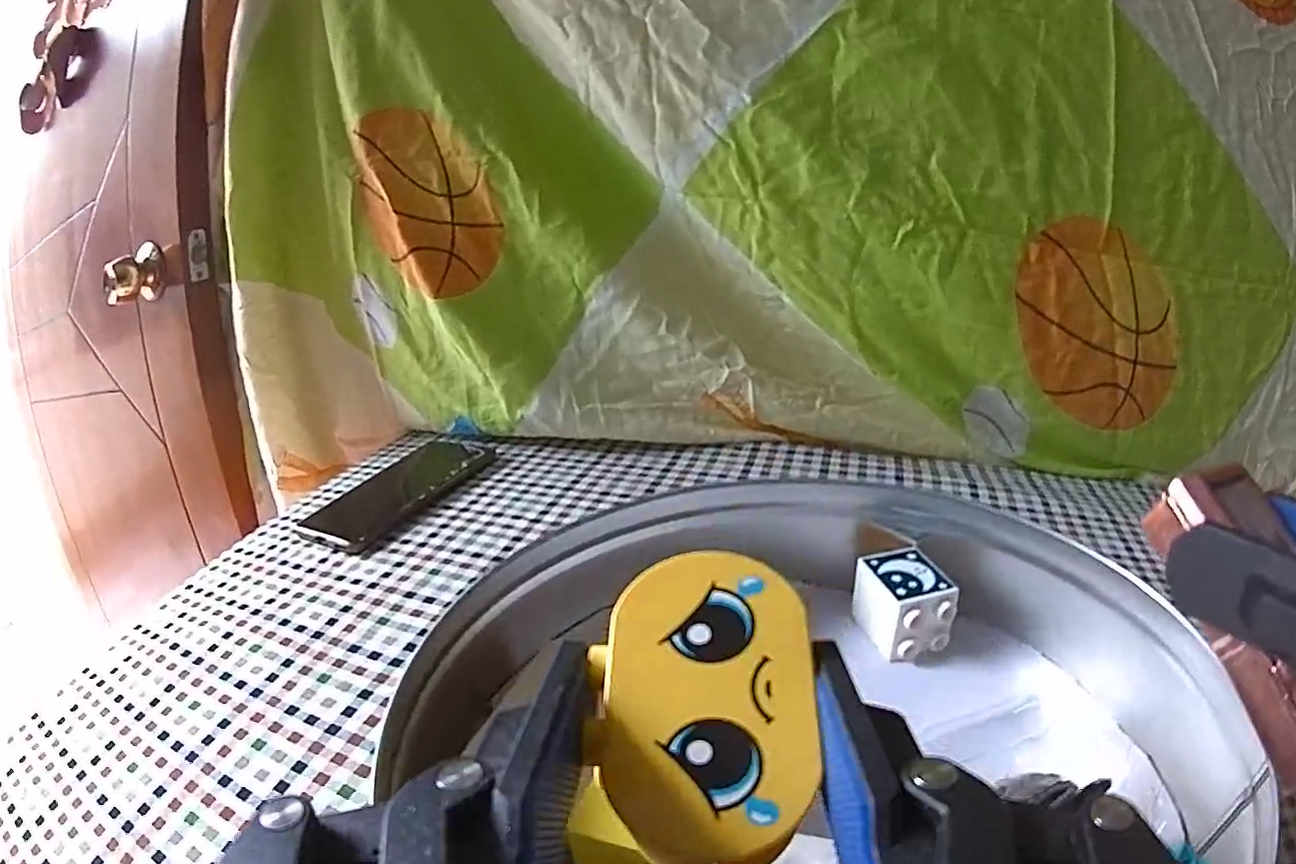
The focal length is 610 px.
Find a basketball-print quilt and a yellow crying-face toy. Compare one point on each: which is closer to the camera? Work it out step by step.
Basketball-print quilt: at (1083, 146), depth ≈ 30.5 cm
Yellow crying-face toy: at (705, 738), depth ≈ 10.0 cm
Compare the depths: 10.0 < 30.5
Answer: yellow crying-face toy
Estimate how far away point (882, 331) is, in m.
0.412
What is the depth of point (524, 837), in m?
0.069
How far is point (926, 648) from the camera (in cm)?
24.8
